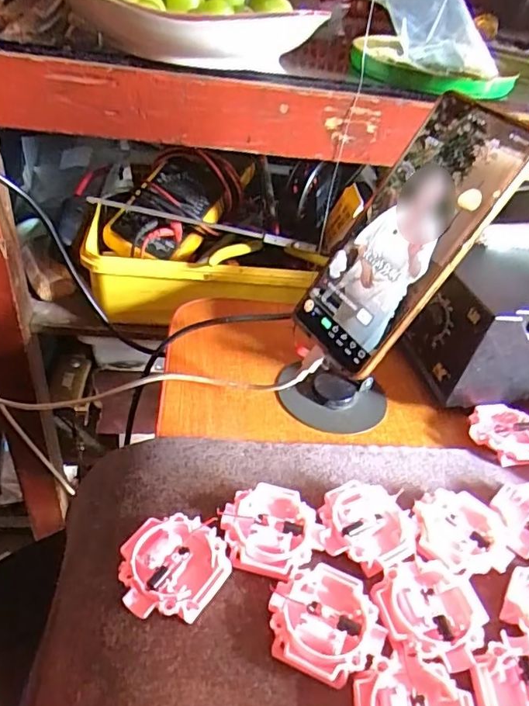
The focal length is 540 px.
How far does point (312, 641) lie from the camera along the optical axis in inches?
9.54

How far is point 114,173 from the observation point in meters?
0.60

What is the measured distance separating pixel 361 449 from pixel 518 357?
13.0 centimetres

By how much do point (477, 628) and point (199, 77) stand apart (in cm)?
39.0

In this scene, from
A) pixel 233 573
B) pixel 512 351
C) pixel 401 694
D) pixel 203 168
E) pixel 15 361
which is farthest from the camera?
pixel 203 168

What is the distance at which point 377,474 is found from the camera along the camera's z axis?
13.77 inches

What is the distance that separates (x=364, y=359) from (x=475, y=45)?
320mm

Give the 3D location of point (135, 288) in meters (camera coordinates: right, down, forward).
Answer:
(-0.123, -0.060, 0.512)

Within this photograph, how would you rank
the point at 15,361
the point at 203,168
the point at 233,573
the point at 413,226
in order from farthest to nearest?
the point at 203,168 → the point at 15,361 → the point at 413,226 → the point at 233,573

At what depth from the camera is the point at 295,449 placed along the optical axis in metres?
0.35

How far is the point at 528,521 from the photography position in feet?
1.05

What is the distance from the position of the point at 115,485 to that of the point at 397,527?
168mm

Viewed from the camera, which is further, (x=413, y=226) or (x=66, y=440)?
(x=66, y=440)

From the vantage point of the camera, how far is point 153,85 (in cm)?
39.1

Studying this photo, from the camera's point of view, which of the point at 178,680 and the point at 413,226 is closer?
the point at 178,680

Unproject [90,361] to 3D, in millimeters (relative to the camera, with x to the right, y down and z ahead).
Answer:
(-250, 12, 765)

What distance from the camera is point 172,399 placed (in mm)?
382

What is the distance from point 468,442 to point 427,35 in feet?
1.10

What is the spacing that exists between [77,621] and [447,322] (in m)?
0.31

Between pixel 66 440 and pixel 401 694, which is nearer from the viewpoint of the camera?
pixel 401 694

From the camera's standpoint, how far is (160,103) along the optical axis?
15.72 inches

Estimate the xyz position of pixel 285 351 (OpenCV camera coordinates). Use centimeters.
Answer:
(1.7, -0.1, 44.4)

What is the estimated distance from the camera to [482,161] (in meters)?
0.31
